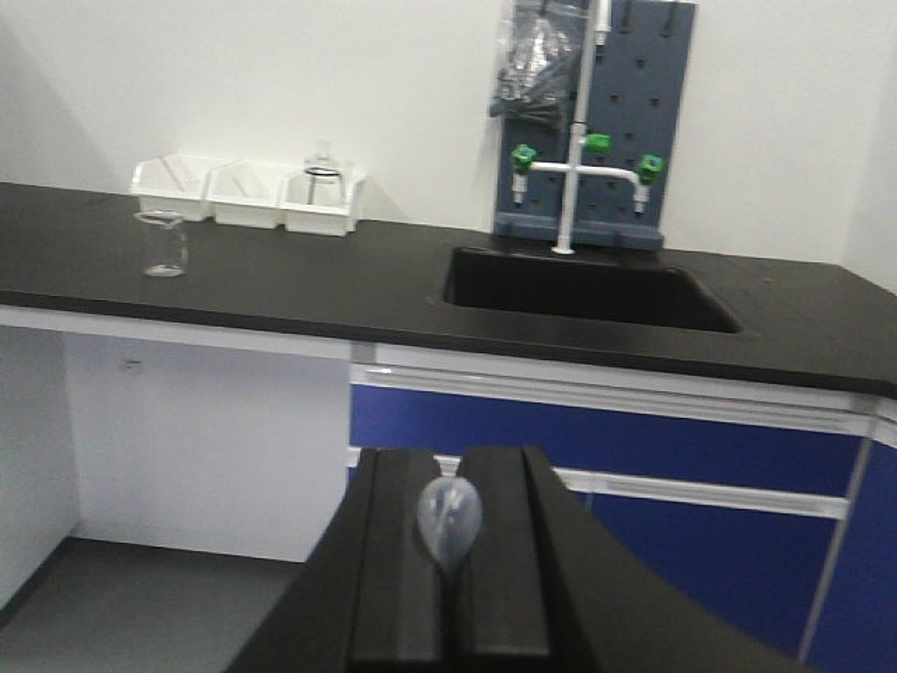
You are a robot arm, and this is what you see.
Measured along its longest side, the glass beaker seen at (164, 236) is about 11.0 centimeters.
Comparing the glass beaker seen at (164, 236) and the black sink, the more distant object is the black sink.
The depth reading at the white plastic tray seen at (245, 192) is 165.8 centimeters.
